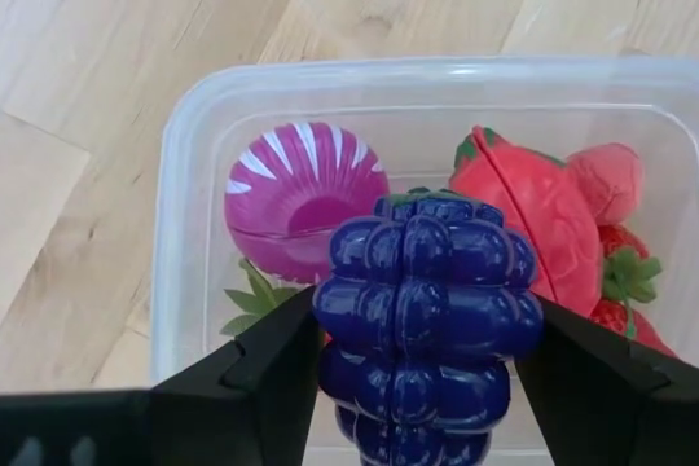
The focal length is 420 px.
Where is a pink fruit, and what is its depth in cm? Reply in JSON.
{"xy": [606, 166], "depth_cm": 14.0}
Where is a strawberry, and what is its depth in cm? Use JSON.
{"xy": [609, 315], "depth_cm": 13.5}
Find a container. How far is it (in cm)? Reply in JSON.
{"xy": [563, 104], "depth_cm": 13.9}
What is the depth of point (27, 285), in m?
0.172
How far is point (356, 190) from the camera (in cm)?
12.9
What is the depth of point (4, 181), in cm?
17.8
